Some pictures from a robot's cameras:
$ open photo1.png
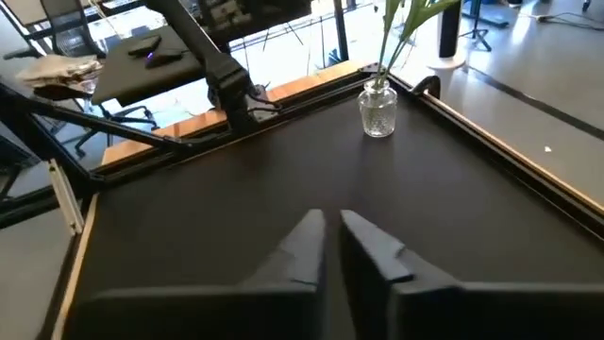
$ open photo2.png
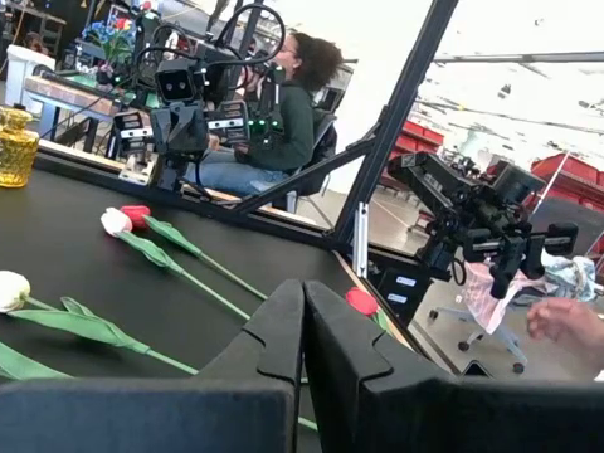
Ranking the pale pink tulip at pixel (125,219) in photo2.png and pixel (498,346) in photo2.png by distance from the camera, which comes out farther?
pixel (498,346) in photo2.png

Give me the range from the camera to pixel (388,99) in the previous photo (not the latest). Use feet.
1.9

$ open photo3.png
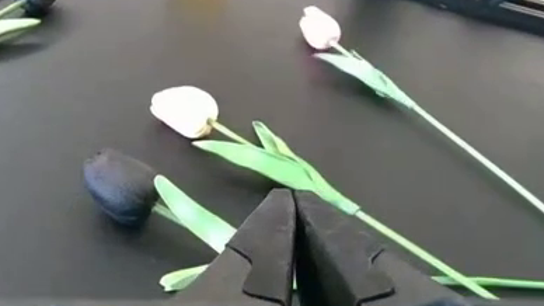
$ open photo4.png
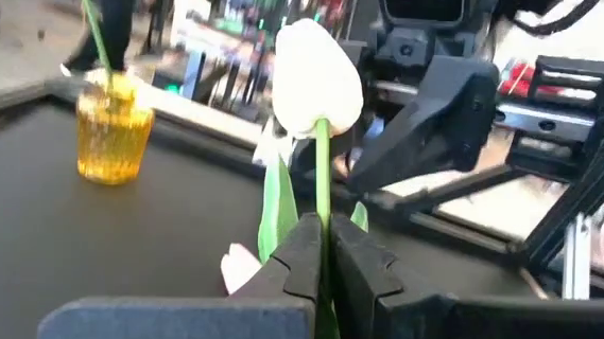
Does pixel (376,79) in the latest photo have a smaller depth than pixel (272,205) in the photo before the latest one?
no

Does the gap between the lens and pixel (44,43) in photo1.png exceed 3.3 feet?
yes

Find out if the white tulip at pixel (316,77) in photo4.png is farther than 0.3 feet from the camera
yes

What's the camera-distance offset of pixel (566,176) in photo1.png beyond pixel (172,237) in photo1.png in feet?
3.1

